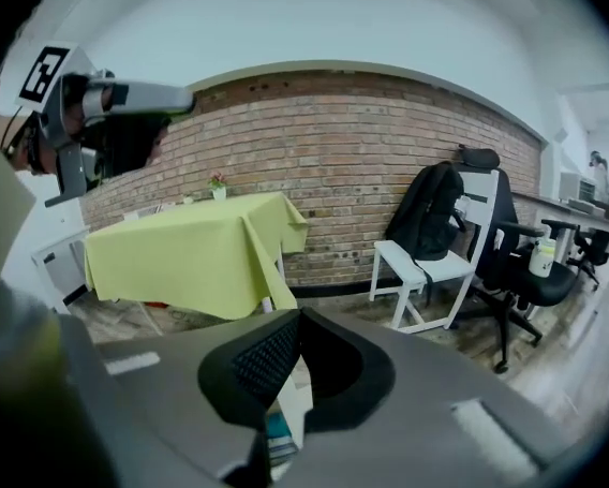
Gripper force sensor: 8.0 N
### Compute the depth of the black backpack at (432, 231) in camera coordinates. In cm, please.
approx. 63.0cm

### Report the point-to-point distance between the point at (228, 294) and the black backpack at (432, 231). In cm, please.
approx. 83.4cm

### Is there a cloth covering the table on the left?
Yes, there is

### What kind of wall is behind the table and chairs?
A brick wall

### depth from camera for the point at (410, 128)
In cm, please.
approx. 72.6cm

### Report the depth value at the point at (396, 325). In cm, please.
approx. 68.3cm

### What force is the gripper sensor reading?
The gripper force sensor reads 8.0 N.

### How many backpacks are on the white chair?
One

